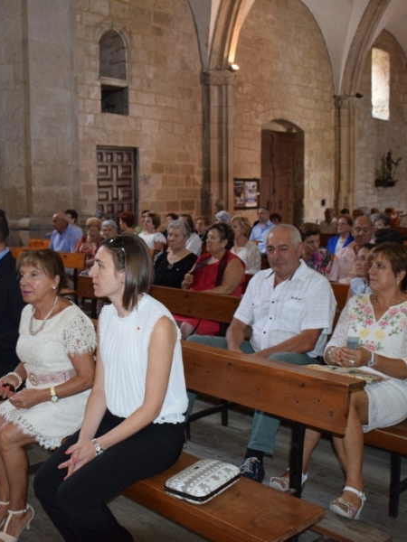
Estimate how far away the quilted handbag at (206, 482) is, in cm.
230.9
